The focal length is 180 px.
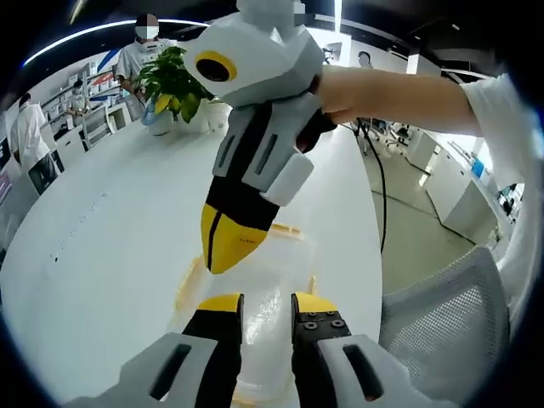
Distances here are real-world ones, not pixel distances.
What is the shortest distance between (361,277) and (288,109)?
246 mm

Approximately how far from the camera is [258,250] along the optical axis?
25.4 cm

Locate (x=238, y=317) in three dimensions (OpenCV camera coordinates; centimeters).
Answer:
(-1.6, 5.6, 8.1)

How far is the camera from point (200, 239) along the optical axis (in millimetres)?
258

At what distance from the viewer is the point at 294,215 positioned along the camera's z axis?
0.310 m

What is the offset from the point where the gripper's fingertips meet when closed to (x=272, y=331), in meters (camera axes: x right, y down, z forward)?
(0.007, 0.090, 0.050)

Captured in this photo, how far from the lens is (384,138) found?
2.843 metres

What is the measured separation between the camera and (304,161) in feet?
0.297

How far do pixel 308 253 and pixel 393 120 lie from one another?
20.9 centimetres

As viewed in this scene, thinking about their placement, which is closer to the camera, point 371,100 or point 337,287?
point 371,100

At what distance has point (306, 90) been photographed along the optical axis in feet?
0.290

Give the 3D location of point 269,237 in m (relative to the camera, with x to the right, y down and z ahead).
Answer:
(0.000, 0.042, 0.272)

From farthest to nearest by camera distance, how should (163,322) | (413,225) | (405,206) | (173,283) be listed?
(405,206)
(413,225)
(173,283)
(163,322)

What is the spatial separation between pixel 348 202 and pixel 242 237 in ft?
0.991

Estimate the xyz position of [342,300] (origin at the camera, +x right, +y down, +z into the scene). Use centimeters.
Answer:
(9.9, 12.1, 20.5)

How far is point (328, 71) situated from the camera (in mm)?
94

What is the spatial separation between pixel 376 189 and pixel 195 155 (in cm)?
188.7

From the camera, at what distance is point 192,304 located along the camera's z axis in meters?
0.186

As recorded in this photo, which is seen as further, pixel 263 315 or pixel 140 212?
pixel 140 212

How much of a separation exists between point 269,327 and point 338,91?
0.785ft

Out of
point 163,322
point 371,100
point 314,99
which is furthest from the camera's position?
point 163,322

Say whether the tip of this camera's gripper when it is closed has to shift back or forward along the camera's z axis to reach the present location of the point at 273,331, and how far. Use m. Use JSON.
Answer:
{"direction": "forward", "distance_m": 0.050}

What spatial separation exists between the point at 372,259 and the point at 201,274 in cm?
26.3

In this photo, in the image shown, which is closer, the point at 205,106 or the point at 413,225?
the point at 205,106

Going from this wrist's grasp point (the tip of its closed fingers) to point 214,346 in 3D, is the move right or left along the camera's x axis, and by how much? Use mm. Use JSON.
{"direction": "left", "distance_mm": 18}

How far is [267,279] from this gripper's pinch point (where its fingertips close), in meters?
0.107

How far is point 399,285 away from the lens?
993mm
